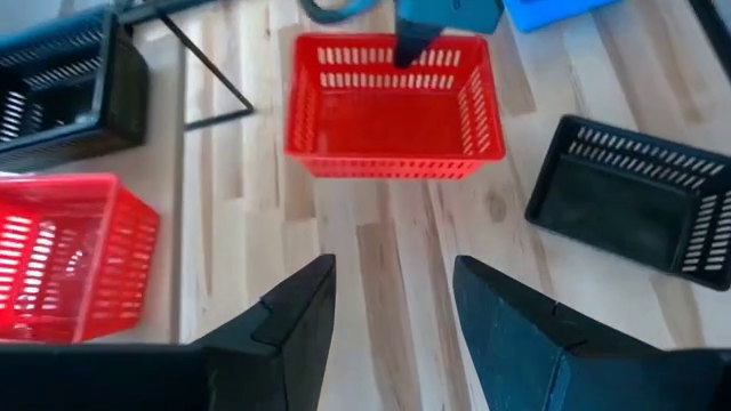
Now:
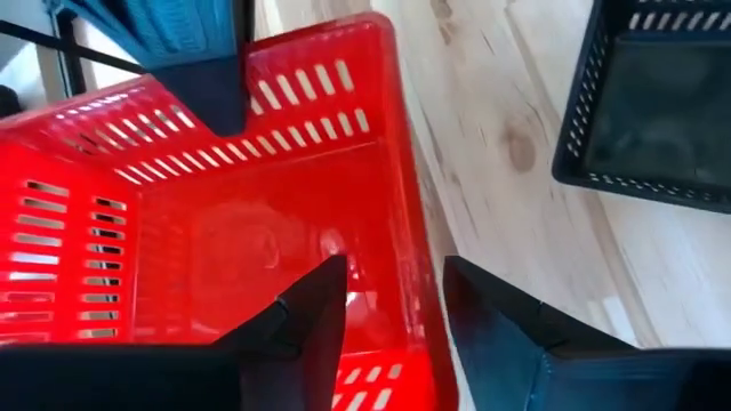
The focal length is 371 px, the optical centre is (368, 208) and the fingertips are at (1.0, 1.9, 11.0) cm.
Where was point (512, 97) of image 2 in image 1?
[496, 173]
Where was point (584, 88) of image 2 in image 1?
[546, 174]
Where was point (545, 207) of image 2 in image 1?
[509, 247]
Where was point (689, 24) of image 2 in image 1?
[598, 156]
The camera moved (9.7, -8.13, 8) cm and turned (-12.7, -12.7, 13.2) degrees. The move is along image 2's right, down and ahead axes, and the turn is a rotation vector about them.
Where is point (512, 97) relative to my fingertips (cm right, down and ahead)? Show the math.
Same point in image 1: (496, 173)
Lens distortion: small
Without the rotation = (496, 173) rotated by (12.7, 12.7, -13.2) degrees = (584, 33)
Disparity in x = 584 − 512 = 72 px
Pixels from centre = 584 − 368 = 216 px
Depth = (focal length × move right − pixels from centre × move ahead) / disparity = (371 × 9.7 − 216 × 8) / 72 = (3598.7 − 1728) / 72 = 1870.7 / 72 = 26.0 cm
Right of the camera ≈ 10.2 cm
Down from the camera ≈ -7.9 cm
From the fingertips = (right, down, depth) − fingertips = (10.2, -7.9, 26.0) − (1.0, 1.9, 11.0) = (9.2, -9.8, 15.0) cm
Is that point where the fingertips would close? no
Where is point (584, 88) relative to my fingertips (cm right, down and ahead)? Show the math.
Same point in image 1: (546, 174)
Lens distortion: small
Without the rotation = (546, 174) rotated by (12.7, 12.7, -13.2) degrees = (651, 16)
Disparity in y = 16 − 88 = -72 px
Pixels from centre = 16 − 208 = -192 px
Depth = (focal length × move down − pixels from centre × move ahead) / disparity = (371 × (-8.13) − (-192) × 8) / (-72) = (-3016.23 − (-1536)) / (-72) = -1480.23 / (-72) = 20.6 cm
Right of the camera ≈ 12.1 cm
Down from the camera ≈ -6.8 cm
From the fingertips = (right, down, depth) − fingertips = (12.1, -6.8, 20.6) − (1.0, 1.9, 11.0) = (11.1, -8.7, 9.6) cm
Is that point where the fingertips would close? no
